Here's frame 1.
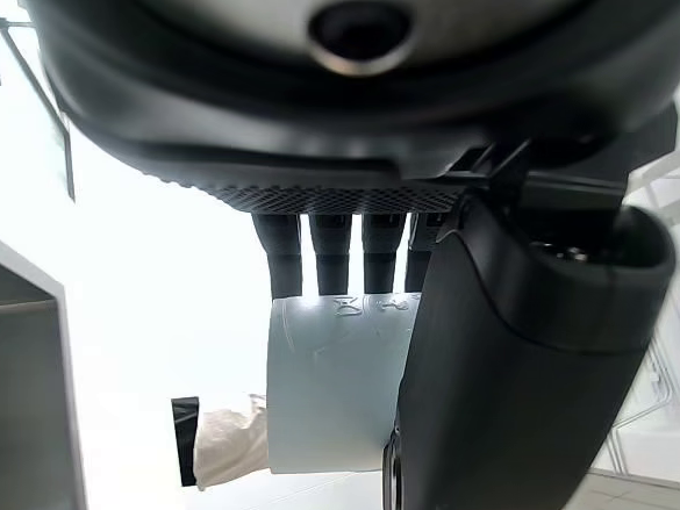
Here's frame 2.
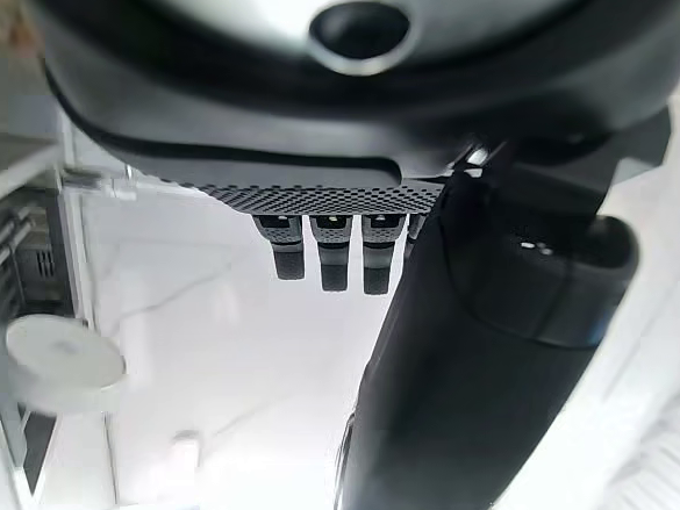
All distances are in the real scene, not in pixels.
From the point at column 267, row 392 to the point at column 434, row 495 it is 113.9 centimeters.
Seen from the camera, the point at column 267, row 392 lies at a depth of 111.3 centimeters.
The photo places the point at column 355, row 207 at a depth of 10.6 centimeters.
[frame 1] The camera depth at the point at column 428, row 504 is 6.5 centimeters.
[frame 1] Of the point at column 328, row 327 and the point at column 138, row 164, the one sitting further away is the point at column 328, row 327.
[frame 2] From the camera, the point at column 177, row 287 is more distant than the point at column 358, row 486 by 78.2 centimeters.
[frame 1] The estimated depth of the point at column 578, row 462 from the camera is 5.6 centimeters.
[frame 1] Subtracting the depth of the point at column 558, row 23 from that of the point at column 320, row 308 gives 7.0 centimeters.
